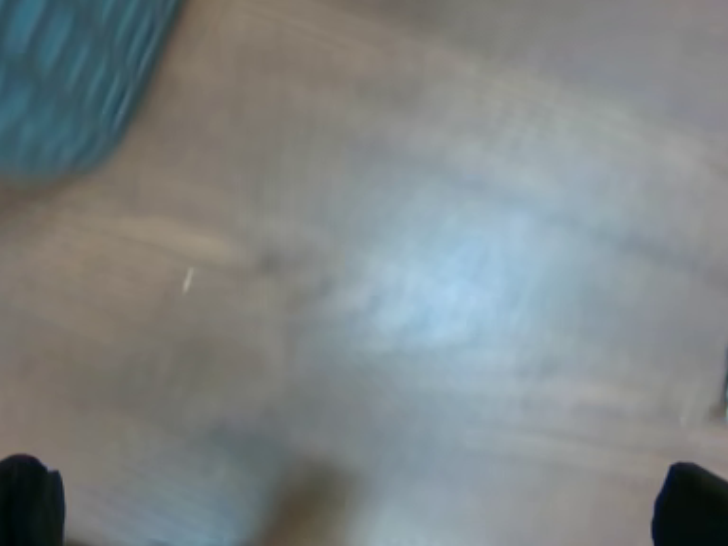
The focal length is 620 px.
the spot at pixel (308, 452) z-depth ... 364 millimetres
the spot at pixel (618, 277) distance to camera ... 374 millimetres
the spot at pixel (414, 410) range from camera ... 367 millimetres
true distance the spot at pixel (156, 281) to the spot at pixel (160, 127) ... 93 millimetres
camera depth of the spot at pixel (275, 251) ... 369 millimetres
